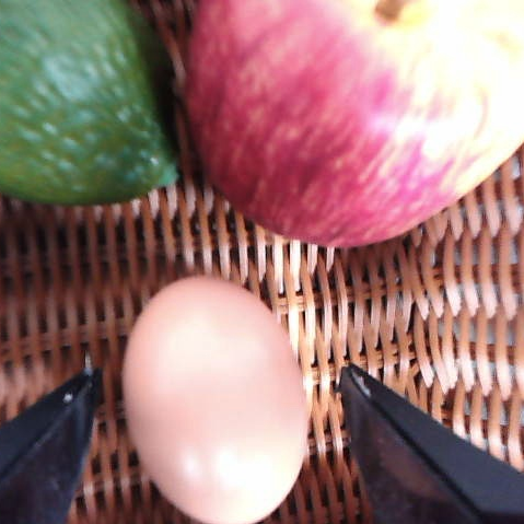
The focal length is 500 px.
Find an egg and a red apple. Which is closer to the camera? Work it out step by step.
Egg: at (214, 398), depth: about 10.7 cm
Red apple: at (346, 117), depth: about 7.7 cm
Comparison: 7.7 < 10.7
Closer to the camera: red apple
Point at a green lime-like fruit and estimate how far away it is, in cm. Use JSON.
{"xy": [39, 97], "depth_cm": 9.0}
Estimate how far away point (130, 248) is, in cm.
14.0
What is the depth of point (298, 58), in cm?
7.6
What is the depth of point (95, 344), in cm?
14.0
